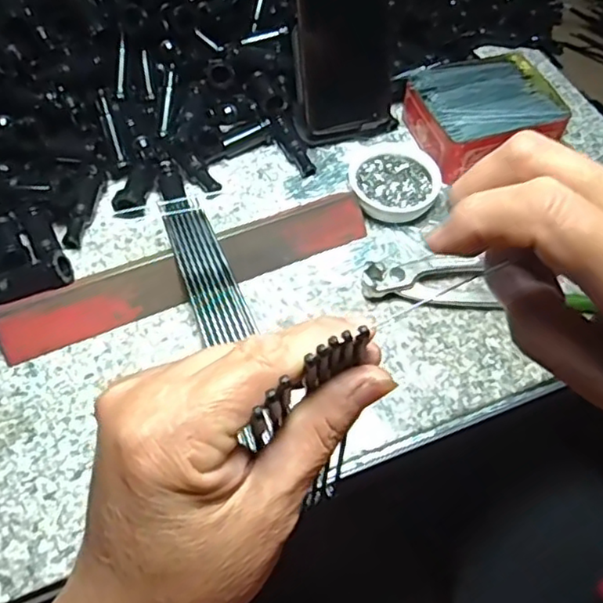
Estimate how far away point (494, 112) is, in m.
0.54
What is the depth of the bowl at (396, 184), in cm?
51.4
